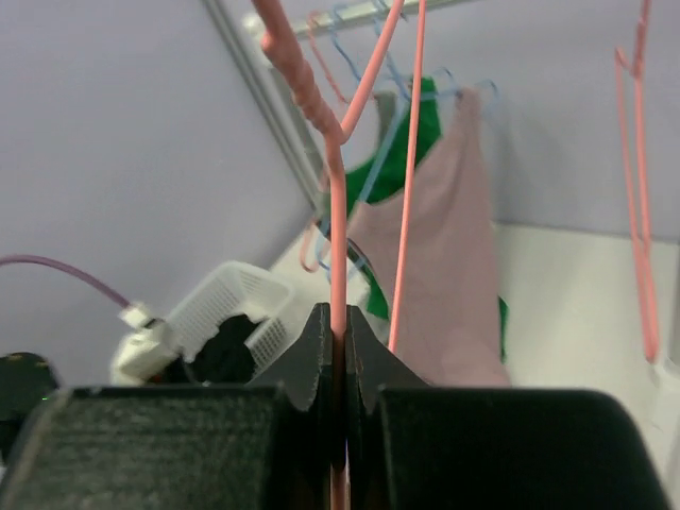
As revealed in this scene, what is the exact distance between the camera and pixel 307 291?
0.941 metres

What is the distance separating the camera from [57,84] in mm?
689

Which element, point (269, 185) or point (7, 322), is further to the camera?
point (269, 185)

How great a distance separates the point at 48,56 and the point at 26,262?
13.55 inches

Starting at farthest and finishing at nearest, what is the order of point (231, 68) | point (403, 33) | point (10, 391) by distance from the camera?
point (231, 68) > point (403, 33) > point (10, 391)

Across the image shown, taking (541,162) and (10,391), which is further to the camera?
(541,162)

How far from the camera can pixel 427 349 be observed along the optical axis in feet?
1.884

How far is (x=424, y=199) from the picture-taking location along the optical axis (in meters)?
0.517

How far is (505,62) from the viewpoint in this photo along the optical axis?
2.054ft

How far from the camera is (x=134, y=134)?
0.795 m

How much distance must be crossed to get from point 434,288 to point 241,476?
1.783 ft

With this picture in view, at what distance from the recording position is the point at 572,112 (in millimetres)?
625

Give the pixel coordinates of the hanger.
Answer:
(336, 234)

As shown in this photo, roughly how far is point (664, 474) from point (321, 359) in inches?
22.01

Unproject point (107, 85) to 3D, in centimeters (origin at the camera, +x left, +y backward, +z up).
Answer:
(42.8, -74.5, 31.5)

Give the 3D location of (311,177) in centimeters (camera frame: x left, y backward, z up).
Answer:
(8.8, -112.8, 22.1)

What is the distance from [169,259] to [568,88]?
0.806 meters

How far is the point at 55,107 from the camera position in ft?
2.272
